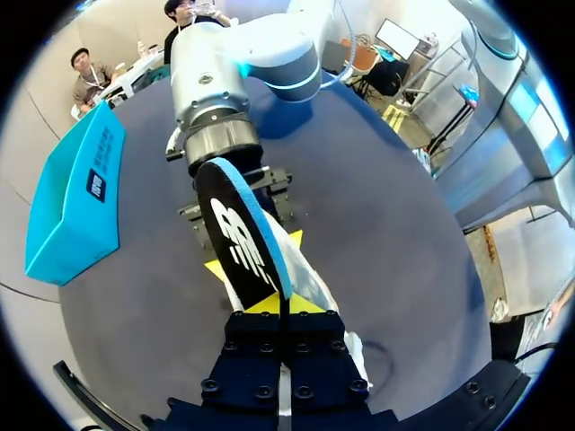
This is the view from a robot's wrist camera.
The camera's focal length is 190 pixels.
> From the camera's point of view, is the spot at column 241, row 133 or the spot at column 294, row 313 farther away?
the spot at column 241, row 133
> Depth of the spot at column 166, row 181 from the viewer? In inches, please. Roughly is fine.
12 inches
> Tell me the distance from the viewpoint to the black-topped insole seen at column 243, row 233. In inches, please. Roughly is fine.
4 inches
> Range to the spot at column 372, row 97? In inches, please. Roughly is fine.
67 inches
> If you stretched a string from the spot at column 140, row 112 straight to the black-topped insole seen at column 243, row 233, how long would it be? In inches, please. Roughly is fine.
24 inches
> What's the spatial distance between the spot at column 372, row 97 and the spot at column 144, row 236? In inches, please. Roughly is fine.
94 inches
> What distance is the spot at column 331, row 229 from the camera at? In inches, please. Roughly is fine.
11 inches
